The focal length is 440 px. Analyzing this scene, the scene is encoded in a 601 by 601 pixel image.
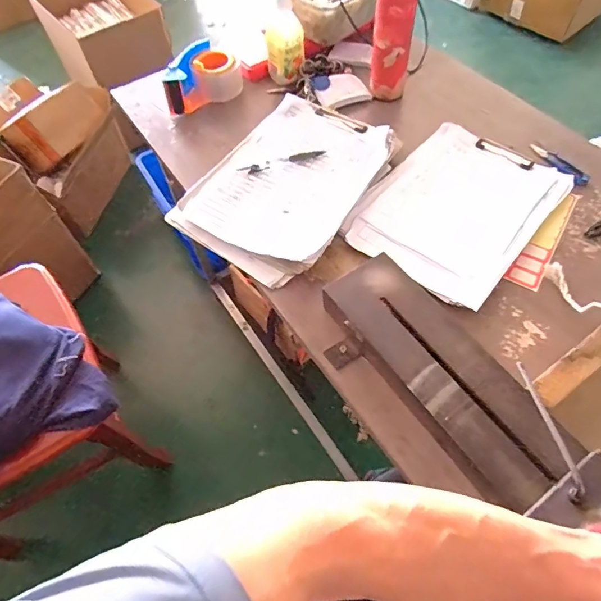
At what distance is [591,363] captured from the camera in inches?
18.41

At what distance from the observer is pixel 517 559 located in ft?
0.928

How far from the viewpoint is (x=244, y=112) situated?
834 mm

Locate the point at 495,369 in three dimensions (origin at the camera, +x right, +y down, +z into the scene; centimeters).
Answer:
(21.5, 7.6, 48.1)

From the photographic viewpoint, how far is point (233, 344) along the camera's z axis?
4.093ft

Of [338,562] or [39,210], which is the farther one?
[39,210]

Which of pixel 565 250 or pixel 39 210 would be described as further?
pixel 39 210

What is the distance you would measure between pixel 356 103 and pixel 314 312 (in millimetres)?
438

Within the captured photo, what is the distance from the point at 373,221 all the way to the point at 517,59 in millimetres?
1635

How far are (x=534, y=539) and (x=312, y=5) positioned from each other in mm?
856

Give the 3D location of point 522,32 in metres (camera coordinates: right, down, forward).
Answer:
(0.965, -1.165, 1.903)

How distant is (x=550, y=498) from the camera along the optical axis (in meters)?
0.403

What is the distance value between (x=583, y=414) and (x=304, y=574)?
401mm

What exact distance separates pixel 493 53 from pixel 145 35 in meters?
1.387

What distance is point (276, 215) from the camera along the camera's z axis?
0.632 metres

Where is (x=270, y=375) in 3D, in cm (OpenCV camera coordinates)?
(-8.1, 20.3, 118.2)

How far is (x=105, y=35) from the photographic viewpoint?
1.347 meters

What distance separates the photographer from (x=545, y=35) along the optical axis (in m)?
1.836

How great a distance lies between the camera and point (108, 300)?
4.629 feet

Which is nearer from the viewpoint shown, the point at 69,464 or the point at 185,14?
the point at 69,464

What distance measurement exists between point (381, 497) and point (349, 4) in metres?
0.849

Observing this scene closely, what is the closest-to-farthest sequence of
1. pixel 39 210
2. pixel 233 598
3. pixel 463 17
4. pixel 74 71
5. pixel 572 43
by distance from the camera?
pixel 233 598, pixel 39 210, pixel 74 71, pixel 572 43, pixel 463 17

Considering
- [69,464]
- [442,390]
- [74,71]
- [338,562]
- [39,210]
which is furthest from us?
[74,71]
